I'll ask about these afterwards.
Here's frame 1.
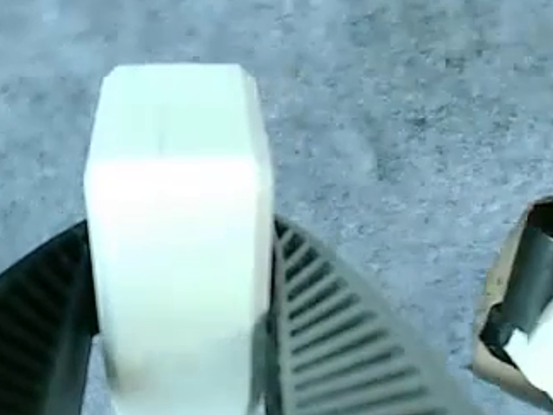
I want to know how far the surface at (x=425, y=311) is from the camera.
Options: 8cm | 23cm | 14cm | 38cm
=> 23cm
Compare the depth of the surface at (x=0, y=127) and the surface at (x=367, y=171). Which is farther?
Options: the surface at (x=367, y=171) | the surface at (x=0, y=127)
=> the surface at (x=367, y=171)
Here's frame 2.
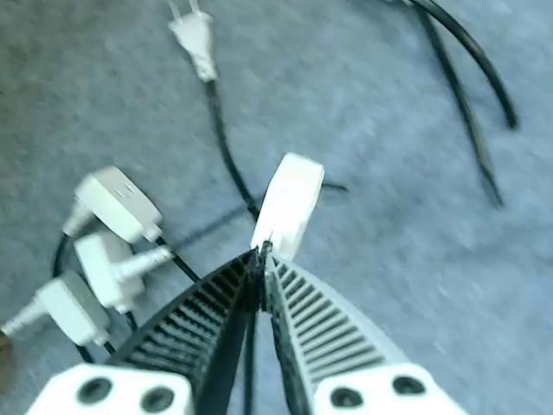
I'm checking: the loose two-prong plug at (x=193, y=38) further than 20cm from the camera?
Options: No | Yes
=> Yes
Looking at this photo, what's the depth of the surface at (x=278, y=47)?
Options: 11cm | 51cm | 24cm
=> 24cm
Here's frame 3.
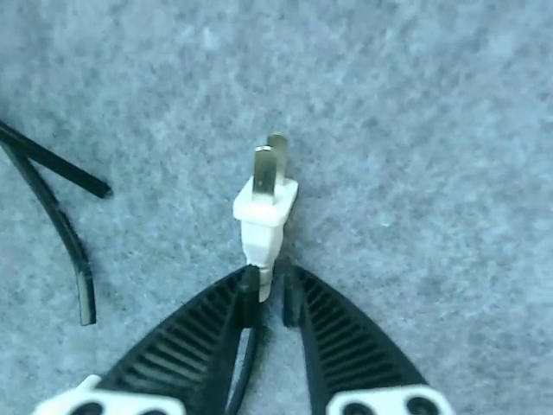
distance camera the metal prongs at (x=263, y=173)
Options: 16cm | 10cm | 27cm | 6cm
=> 10cm
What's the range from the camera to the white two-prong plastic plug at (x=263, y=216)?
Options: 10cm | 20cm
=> 10cm
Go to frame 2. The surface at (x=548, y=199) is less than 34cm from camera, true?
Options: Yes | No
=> Yes
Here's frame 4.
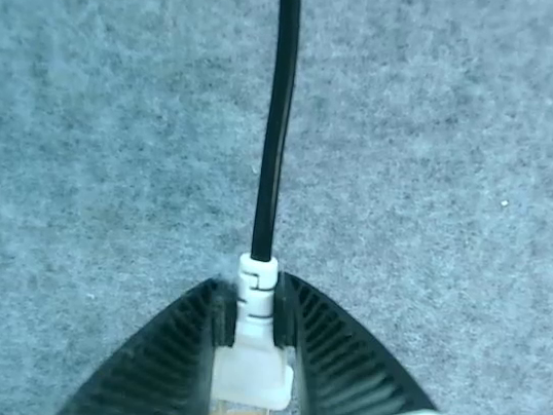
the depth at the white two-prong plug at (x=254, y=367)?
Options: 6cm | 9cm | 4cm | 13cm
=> 13cm
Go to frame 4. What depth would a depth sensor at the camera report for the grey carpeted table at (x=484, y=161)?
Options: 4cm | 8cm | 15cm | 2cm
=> 15cm
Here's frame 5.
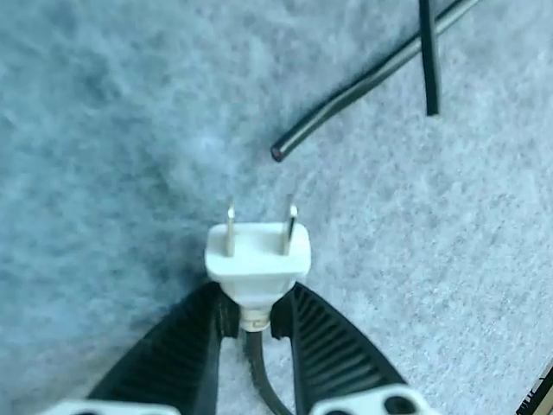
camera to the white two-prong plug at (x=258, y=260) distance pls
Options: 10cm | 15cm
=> 10cm
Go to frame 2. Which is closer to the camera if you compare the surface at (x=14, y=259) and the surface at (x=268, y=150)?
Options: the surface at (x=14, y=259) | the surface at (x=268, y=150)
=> the surface at (x=268, y=150)
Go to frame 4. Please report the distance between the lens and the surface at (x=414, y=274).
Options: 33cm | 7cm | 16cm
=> 16cm
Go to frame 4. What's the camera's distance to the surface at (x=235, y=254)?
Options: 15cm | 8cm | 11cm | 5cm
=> 15cm
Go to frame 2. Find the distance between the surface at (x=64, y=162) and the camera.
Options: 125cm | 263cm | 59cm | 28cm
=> 28cm
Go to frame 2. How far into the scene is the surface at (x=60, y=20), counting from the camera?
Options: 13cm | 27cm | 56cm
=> 27cm
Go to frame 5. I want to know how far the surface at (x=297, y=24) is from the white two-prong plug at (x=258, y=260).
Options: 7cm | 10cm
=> 7cm
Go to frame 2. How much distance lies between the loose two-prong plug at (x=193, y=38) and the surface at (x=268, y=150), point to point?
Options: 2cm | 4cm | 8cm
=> 8cm
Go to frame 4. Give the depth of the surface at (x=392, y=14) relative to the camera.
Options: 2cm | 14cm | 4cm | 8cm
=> 14cm
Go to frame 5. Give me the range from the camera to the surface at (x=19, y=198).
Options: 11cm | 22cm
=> 11cm
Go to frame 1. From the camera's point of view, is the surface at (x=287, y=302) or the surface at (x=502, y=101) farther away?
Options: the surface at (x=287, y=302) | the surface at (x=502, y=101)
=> the surface at (x=502, y=101)
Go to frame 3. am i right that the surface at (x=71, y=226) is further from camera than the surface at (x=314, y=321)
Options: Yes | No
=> Yes
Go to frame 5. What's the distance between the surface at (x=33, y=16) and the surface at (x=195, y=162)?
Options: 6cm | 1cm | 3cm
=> 6cm
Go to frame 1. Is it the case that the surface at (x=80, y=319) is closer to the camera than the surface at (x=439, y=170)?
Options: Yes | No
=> Yes
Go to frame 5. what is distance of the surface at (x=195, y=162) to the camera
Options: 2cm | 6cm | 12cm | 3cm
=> 12cm
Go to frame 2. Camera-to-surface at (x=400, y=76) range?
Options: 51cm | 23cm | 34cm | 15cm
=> 23cm
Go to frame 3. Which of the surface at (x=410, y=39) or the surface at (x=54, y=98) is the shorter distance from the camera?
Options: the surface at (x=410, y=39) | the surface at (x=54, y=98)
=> the surface at (x=410, y=39)
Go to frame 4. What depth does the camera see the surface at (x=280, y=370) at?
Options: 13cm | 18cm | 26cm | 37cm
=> 13cm
